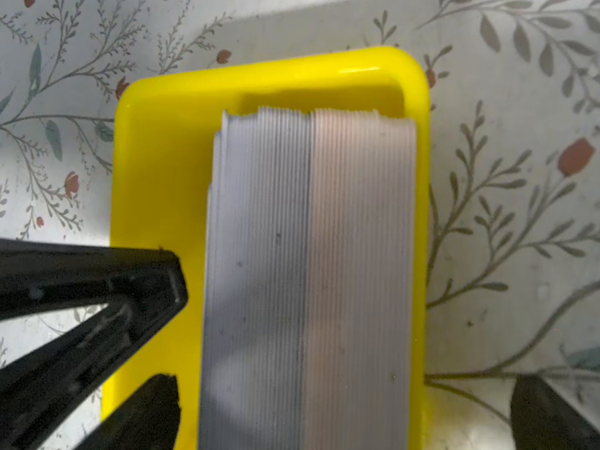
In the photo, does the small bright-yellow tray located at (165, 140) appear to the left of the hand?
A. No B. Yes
B
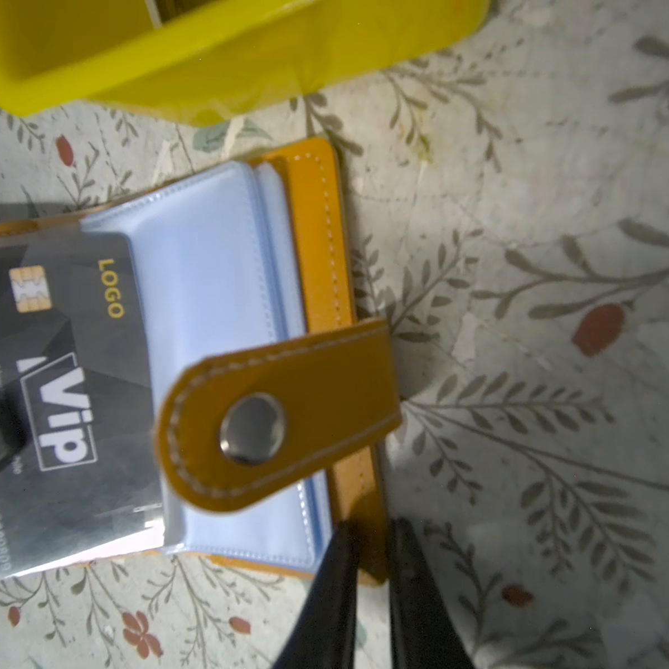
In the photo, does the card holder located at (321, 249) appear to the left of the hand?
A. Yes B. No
A
